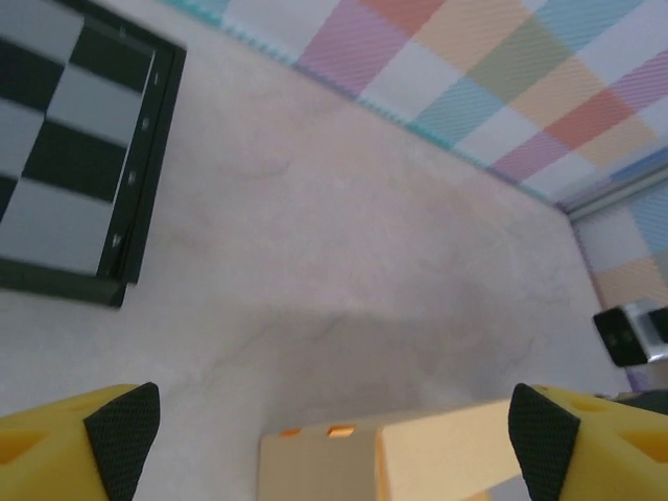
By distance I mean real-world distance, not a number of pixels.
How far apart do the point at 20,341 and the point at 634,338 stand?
36.4 centimetres

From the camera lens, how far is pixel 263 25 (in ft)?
1.334

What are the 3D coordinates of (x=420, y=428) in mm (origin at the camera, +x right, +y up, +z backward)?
(43, -82, -190)

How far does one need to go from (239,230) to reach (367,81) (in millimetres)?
278

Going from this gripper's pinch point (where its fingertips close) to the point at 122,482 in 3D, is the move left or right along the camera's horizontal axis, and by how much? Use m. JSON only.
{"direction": "left", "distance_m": 0.041}

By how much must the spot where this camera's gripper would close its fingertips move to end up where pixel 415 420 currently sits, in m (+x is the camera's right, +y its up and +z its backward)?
(0.040, -0.044, -0.099)

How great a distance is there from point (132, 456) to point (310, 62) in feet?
1.451

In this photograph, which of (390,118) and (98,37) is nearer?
(98,37)

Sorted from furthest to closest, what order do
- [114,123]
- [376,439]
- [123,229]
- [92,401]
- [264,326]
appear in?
[264,326] > [114,123] > [123,229] > [376,439] > [92,401]

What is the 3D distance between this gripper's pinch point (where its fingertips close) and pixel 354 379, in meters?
0.222

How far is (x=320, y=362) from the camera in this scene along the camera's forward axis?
29.4 cm

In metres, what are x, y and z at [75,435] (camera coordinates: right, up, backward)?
(-0.041, -0.030, -0.066)

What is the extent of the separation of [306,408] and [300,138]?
0.778ft

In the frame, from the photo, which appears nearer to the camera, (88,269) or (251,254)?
(88,269)

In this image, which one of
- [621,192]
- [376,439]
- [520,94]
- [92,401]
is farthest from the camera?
[621,192]

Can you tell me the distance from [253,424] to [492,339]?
0.288 metres

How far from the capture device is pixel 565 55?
1.532ft

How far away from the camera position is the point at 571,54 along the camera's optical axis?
0.466 metres

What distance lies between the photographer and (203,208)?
288 millimetres

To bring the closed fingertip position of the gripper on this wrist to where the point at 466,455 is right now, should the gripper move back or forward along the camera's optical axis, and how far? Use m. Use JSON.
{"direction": "forward", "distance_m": 0.109}

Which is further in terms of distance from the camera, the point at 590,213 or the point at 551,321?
the point at 590,213

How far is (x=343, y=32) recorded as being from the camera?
42.0cm

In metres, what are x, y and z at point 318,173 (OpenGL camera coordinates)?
(-0.008, 0.072, -0.376)

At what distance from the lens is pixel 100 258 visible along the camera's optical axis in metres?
0.194

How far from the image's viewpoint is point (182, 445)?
0.220 m

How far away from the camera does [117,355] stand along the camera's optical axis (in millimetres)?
219
